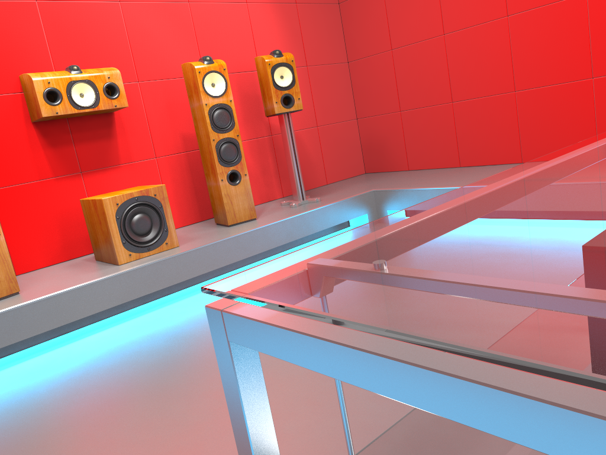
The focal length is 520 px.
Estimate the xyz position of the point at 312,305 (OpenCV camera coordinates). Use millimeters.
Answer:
(6, 47, 316)

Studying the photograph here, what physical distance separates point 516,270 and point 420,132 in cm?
414

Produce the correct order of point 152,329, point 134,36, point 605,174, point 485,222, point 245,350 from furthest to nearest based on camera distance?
point 134,36 → point 152,329 → point 605,174 → point 485,222 → point 245,350

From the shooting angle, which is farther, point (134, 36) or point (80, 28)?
point (134, 36)

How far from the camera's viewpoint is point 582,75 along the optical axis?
3.28 m

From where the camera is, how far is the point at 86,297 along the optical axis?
2.47 m

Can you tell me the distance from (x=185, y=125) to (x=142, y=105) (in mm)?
327

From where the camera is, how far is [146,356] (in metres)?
2.13

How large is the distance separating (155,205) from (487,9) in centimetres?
261

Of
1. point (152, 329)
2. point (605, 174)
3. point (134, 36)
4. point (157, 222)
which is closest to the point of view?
point (605, 174)

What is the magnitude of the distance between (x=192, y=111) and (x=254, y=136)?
2.52 feet

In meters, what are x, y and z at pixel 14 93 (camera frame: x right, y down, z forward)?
(-1.63, -0.76, 2.96)

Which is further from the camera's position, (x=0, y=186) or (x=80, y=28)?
(x=80, y=28)

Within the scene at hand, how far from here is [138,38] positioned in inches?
134

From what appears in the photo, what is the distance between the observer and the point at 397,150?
4.51 meters

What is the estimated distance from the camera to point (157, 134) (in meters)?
3.51

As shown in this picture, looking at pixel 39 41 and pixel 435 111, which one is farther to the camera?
pixel 435 111

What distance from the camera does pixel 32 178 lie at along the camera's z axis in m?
3.03

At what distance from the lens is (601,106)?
3.25m

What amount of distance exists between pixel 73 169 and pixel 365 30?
2642mm

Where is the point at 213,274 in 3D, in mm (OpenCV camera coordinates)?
(-538, 282, 3151)

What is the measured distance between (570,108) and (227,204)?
7.51 feet

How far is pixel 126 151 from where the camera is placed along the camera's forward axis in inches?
133
